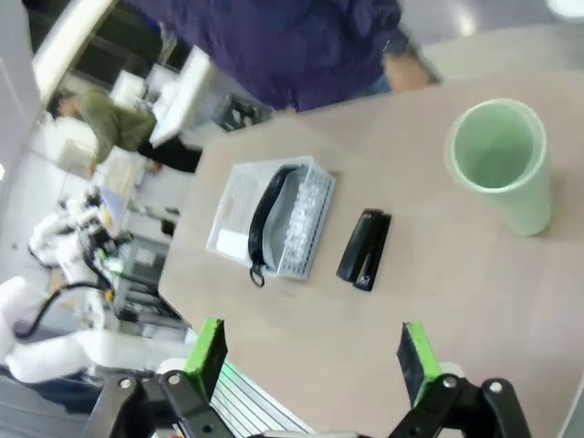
Depth comparison of the stapler at (363,249) and the spot at pixel (473,199): the farther is the stapler at (363,249).
The distance between the lens and the spot at pixel (397,197) is 19 inches.
With the spot at pixel (251,325) set to zero depth, the spot at pixel (103,35) sits at 159 inches.
Of the spot at pixel (555,355) and the spot at pixel (214,228), the shallower in depth is the spot at pixel (555,355).
Judging by eye, the spot at pixel (305,136) is 28 inches from the camera.
